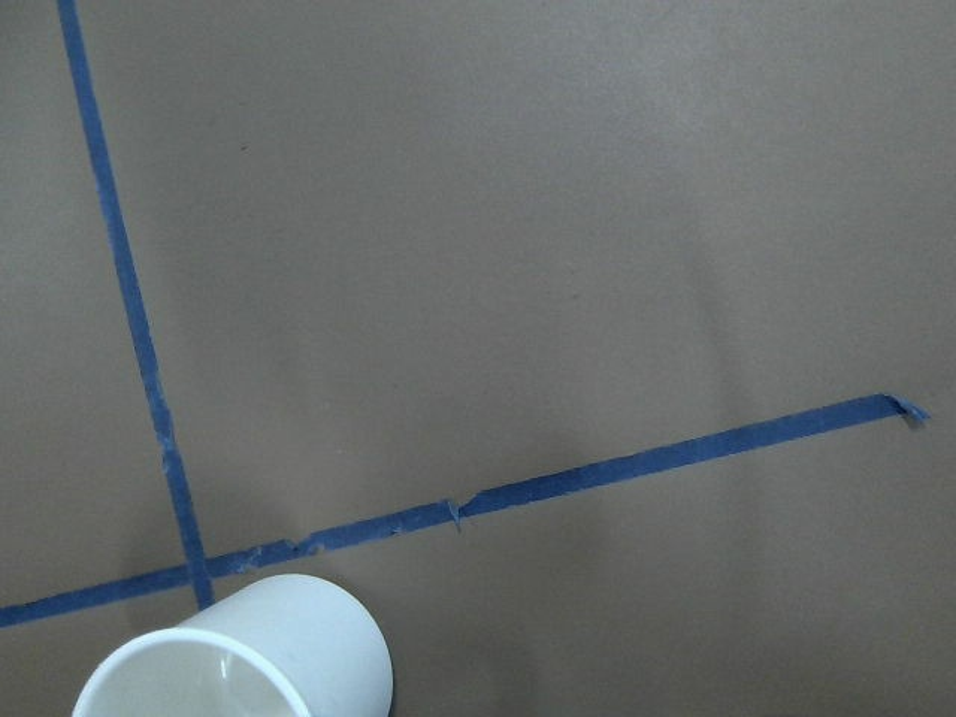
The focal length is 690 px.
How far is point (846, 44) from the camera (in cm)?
27.7
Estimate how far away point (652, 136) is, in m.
0.290
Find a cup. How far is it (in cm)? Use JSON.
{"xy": [290, 646], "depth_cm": 24.2}
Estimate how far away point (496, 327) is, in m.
0.300
